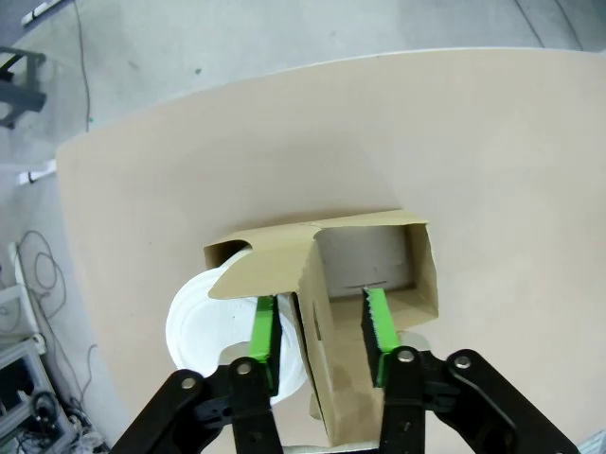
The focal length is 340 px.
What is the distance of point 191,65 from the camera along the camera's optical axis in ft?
3.897

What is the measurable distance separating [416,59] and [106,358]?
0.528 meters

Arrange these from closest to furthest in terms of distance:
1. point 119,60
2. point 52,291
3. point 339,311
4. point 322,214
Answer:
point 339,311
point 322,214
point 119,60
point 52,291

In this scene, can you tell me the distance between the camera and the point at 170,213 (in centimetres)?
35.9

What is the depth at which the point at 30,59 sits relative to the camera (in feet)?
3.976

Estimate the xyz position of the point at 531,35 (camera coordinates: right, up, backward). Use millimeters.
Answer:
(945, 814, -1028)

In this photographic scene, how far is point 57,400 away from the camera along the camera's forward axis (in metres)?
1.290

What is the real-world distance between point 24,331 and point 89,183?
176.1 cm

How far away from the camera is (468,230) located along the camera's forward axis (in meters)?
0.337

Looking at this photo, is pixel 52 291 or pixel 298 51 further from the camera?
pixel 52 291

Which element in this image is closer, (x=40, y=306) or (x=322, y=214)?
(x=322, y=214)

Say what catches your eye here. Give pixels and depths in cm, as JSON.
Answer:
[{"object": "carrier", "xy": [365, 256], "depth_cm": 34.8}]

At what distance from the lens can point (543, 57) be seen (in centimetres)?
30.2

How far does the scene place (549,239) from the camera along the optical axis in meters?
0.329

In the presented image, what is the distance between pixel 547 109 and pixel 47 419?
202.1cm

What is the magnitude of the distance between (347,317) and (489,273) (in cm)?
17.2

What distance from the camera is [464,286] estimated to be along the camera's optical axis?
0.343 meters

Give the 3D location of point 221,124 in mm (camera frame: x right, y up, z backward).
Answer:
(-86, 114, -344)
